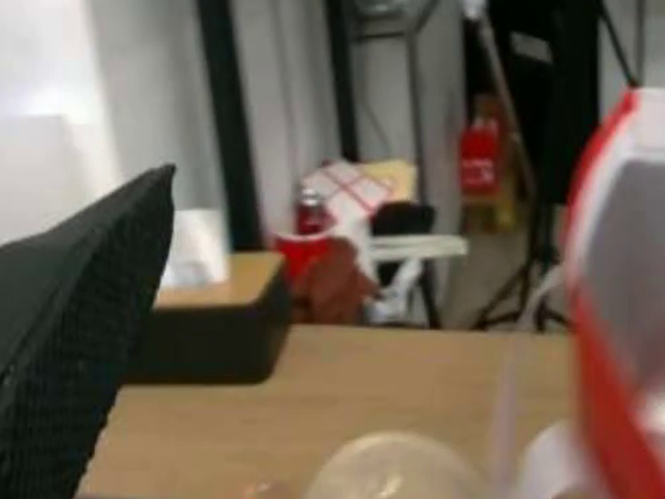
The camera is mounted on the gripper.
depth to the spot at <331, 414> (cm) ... 69.3
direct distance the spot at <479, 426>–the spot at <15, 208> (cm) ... 61.5
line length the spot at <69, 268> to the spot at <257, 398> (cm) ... 65.4
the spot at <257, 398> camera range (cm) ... 73.3
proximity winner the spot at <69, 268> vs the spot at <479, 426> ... spot at <69, 268>
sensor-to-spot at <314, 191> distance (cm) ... 134.2
